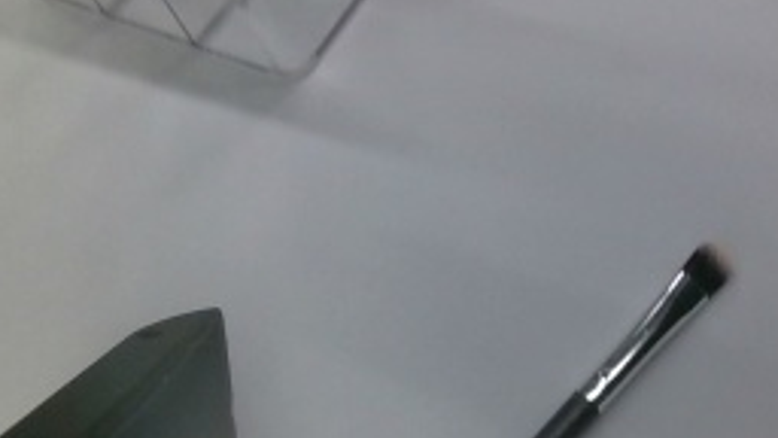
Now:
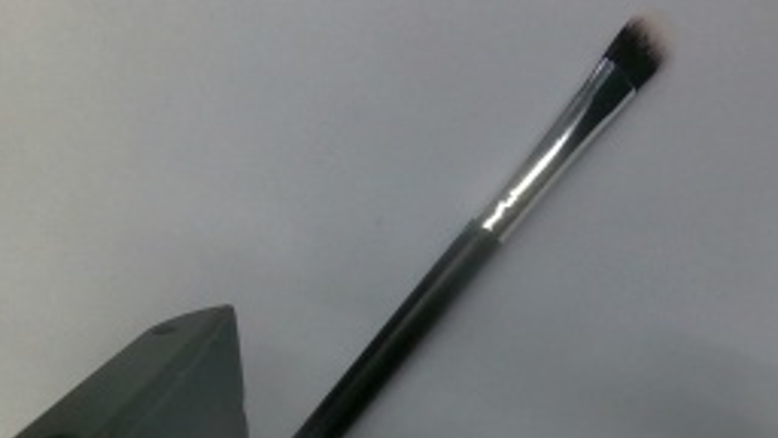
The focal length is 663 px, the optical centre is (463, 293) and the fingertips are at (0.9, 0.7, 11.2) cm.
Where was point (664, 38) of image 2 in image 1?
[728, 259]
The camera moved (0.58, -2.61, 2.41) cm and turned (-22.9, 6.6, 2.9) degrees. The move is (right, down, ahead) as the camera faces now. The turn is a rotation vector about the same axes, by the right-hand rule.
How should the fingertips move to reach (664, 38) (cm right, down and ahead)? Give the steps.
Same point in image 1: (728, 259)
Lens distortion: small
With the camera's turn undone = (728, 259) rotated by (22.9, -6.6, -2.9) degrees = (657, -34)
Disparity in y = -34 − 38 = -72 px
Pixels from centre = -34 − 293 = -327 px
Depth = (focal length × move down − pixels from centre × move ahead) ÷ disparity = (663 × (-2.61) − (-327) × 2.41) ÷ (-72) = (-1730.43 − (-788.07)) ÷ (-72) = -942.36 ÷ (-72) = 13.1 cm
Right of the camera = (x − centre x) × depth ÷ focal length = (664 − 463) × 13.1 ÷ 663 = 4.0 cm
Down from the camera = (y − centre y) × depth ÷ focal length = (38 − 293) × 13.1 ÷ 663 = -5.0 cm
From the fingertips = (right, down, depth) − fingertips = (4.0, -5.0, 13.1) − (0.9, 0.7, 11.2) = (3.1, -5.7, 1.9) cm
Would the fingertips close on that exact spot? no
